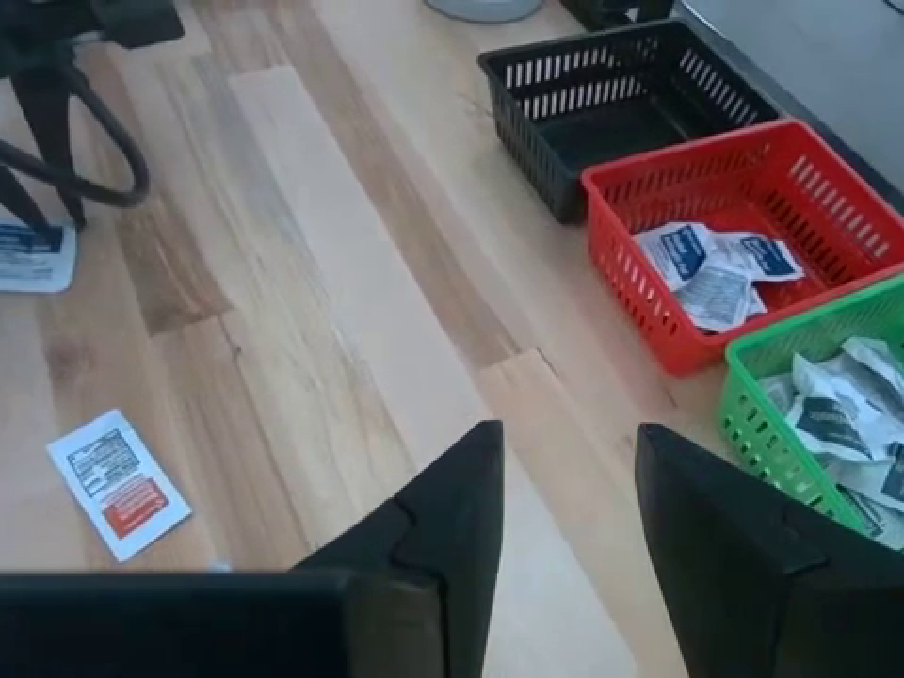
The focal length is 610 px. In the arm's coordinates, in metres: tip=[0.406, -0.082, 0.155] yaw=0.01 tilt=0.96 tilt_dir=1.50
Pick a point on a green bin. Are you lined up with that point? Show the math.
Green bin: pixel (889, 424)
Going straight down, the gripper lands at: (493, 618)
Offset right in the image ≈ 0.185 m
Offset up in the image ≈ 0.083 m
Image right, in the arm's axes = (cos(yaw), sin(yaw)) = (cos(0.01), sin(0.01)) = (1.000, 0.010)
Image up, in the arm's axes = (-sin(yaw), cos(yaw)) = (-0.010, 1.000)
Move = offset right · image right + offset up · image up = 0.185 · (1.000, 0.010) + 0.083 · (-0.010, 1.000) = (0.184, 0.085) m
New position = tip + move = (0.406, -0.082) + (0.184, 0.085) = (0.590, 0.003) m
Distance to move = √(0.184² + 0.085²) = 0.203 m
Lined up (within 0.02 m)? 0.203 ≥ 0.02, so no
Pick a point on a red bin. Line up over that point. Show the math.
Red bin: pixel (748, 219)
Going straight down, the gripper lands at: (493, 618)
Offset right in the image ≈ 0.158 m
Offset up in the image ≈ 0.235 m
Image right, in the arm's axes = (cos(yaw), sin(yaw)) = (cos(0.01), sin(0.01)) = (1.000, 0.010)
Image up, in the arm's axes = (-sin(yaw), cos(yaw)) = (-0.010, 1.000)
Move = offset right · image right + offset up · image up = 0.158 · (1.000, 0.010) + 0.235 · (-0.010, 1.000) = (0.156, 0.237) m
New position = tip + move = (0.406, -0.082) + (0.156, 0.237) = (0.562, 0.155) m
Distance to move = √(0.156² + 0.237²) = 0.284 m
Lined up already (within 0.02 m)? 0.284 ≥ 0.02, so no
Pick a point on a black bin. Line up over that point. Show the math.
Black bin: pixel (616, 95)
Going straight down, the gripper lands at: (493, 618)
Offset right in the image ≈ 0.079 m
Offset up in the image ≈ 0.336 m
Image right, in the arm's axes = (cos(yaw), sin(yaw)) = (cos(0.01), sin(0.01)) = (1.000, 0.010)
Image up, in the arm's axes = (-sin(yaw), cos(yaw)) = (-0.010, 1.000)
Move = offset right · image right + offset up · image up = 0.079 · (1.000, 0.010) + 0.336 · (-0.010, 1.000) = (0.076, 0.337) m
New position = tip + move = (0.406, -0.082) + (0.076, 0.337) = (0.482, 0.255) m
Distance to move = √(0.076² + 0.337²) = 0.345 m
Lined up already (within 0.02 m)? 0.345 ≥ 0.02, so no
